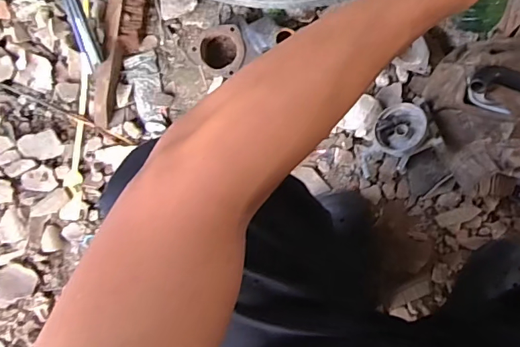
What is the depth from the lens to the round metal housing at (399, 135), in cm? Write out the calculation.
Edges: (360, 168), (428, 113)
Real span across the line of sight: about 13.1 cm
Span in pixels = sqrt((428 - 360)^2 + (168 - 113)^2) = 87 px
Focal length: about 440 px
Depth = focal length * real span / span in pixels = 440 * 13.1 / 87 = 66.3 cm
